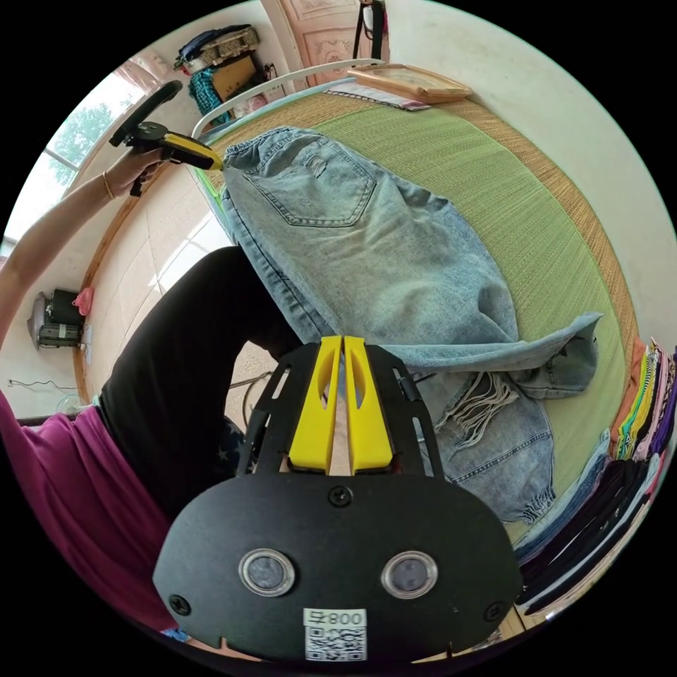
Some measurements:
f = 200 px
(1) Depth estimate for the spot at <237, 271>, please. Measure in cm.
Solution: 27.5
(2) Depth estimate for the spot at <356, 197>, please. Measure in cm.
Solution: 25.4
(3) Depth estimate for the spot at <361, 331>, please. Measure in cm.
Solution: 24.2
